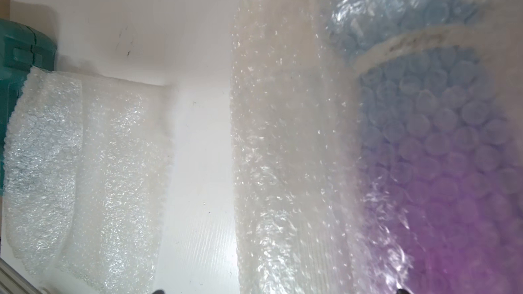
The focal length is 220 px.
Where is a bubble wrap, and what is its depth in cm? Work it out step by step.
Position in the image: (87, 150)
Opposite edges: (72, 273), (98, 77)
Apparent size = sqrt((98 - 72)**2 + (273 - 77)**2) = 198 px
Physical size ~ 28.9 cm
Distance = focal length * physical size / apparent size = 220 * 28.9 / 198 = 32.1 cm
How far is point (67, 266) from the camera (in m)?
0.363
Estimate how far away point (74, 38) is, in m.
0.322
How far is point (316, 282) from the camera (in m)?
0.148
